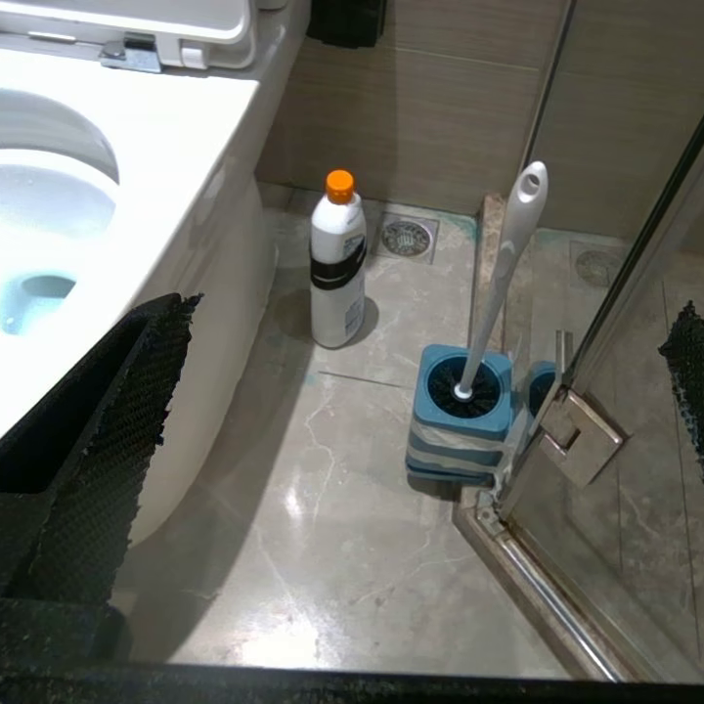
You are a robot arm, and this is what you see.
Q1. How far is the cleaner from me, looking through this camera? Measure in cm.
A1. 76.1cm

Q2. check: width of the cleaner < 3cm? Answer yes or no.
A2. no

